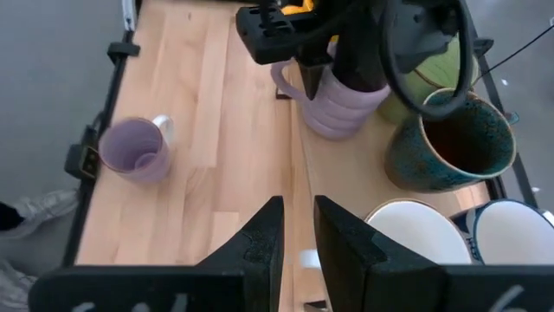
Prompt: Considering the blue mug at <506, 229> and the handle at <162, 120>, which is farther from the gripper's fingertip position? Format: JSON
Response: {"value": "handle"}

Prompt: right or left: where does the blue mug at <506, 229> have to go to get to the purple mug at <135, 141>? Format: JSON
Response: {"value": "left"}

Prompt: Does sliding the purple mug at <135, 141> across to the blue mug at <506, 229> bring it closer to the camera or take it farther from the camera? Format: JSON
Response: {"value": "closer"}

